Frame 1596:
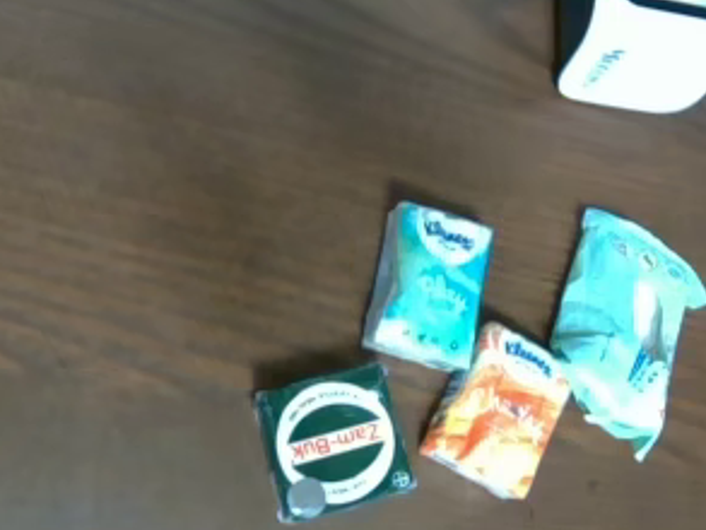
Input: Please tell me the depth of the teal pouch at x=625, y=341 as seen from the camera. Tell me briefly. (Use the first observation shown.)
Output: Around 38.7 cm.
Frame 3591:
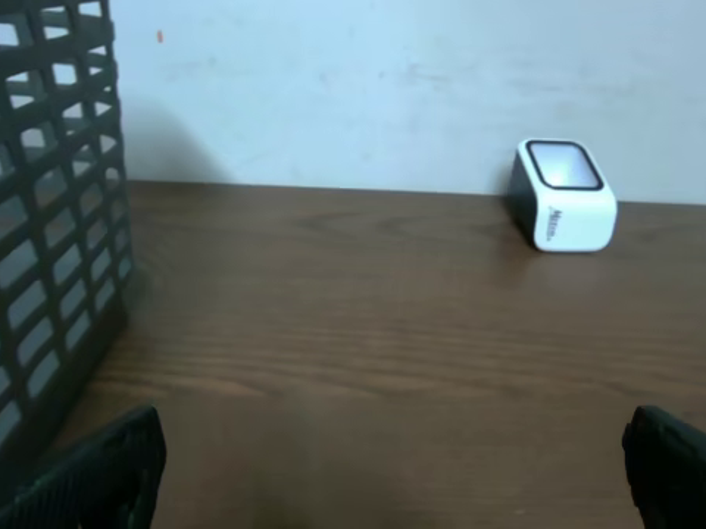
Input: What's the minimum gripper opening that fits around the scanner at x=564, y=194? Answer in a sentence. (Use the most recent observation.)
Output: That'd be about 13.0 cm.
